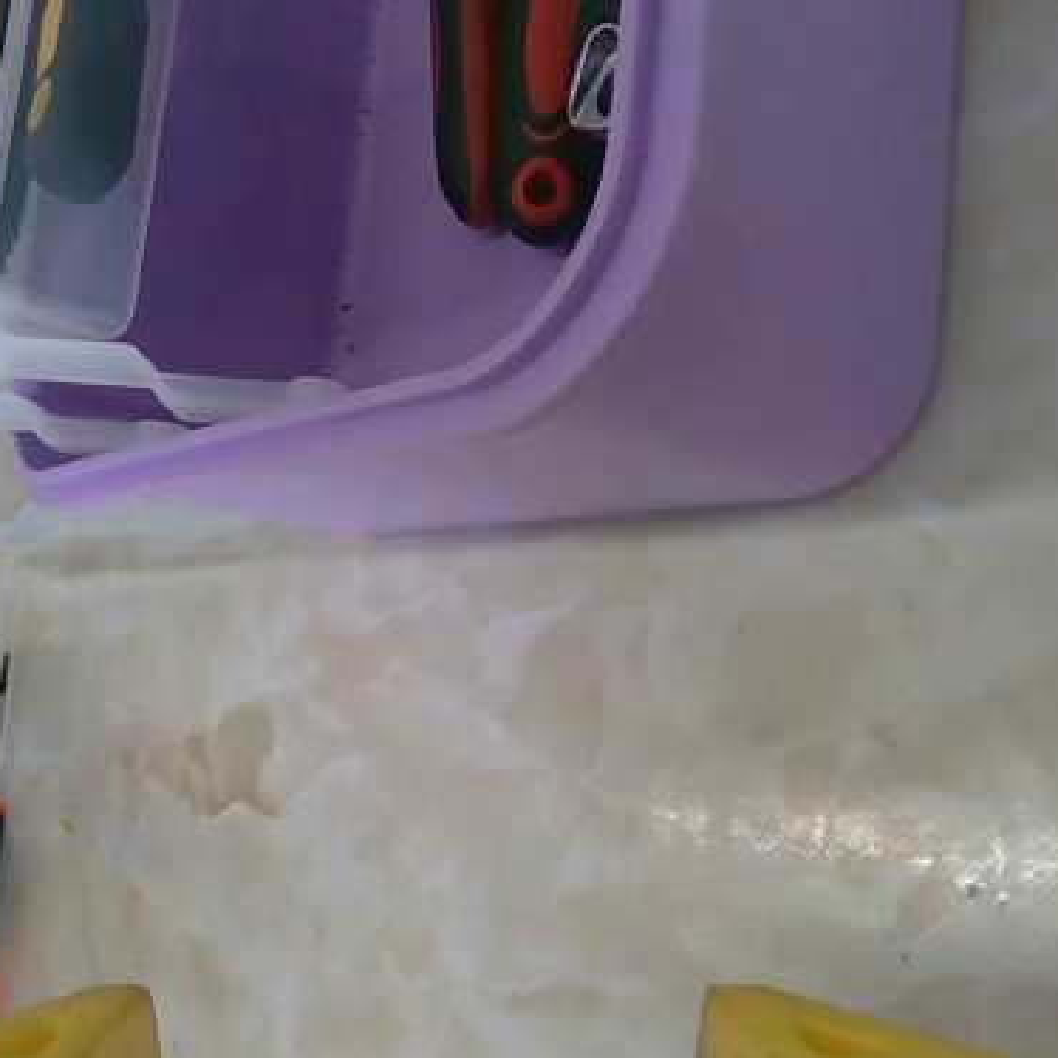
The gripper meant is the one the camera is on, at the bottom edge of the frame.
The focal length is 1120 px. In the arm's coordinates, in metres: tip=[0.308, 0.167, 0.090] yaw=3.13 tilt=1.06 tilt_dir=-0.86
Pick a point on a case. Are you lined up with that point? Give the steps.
Case: pixel (705, 301)
Where the gripper would land if it went straight down: (892, 998)
Gap right in the picture ≈ 0.021 m (measured parallel to the ground, though from here the point appears left of the landing spot)
Gap up in the picture ≈ 0.067 m
Picture right, in the arm's axes = (cos(yaw), sin(yaw)) = (cos(3.13), sin(3.13)) = (-1.000, 0.012)
Picture up, in the arm's axes = (-sin(yaw), cos(yaw)) = (-0.012, -1.000)
Move = gap right · picture right + gap up · picture up = 0.021 · (-1.000, 0.012) + 0.067 · (-0.012, -1.000) = (-0.022, -0.067) m
Goal = tip + move = (0.308, 0.167) + (-0.022, -0.067) = (0.286, 0.100) m
Distance to move = √((-0.022)² + (-0.067)²) = 0.071 m
Lined up (within 0.02 m)? 0.071 ≥ 0.02, so no
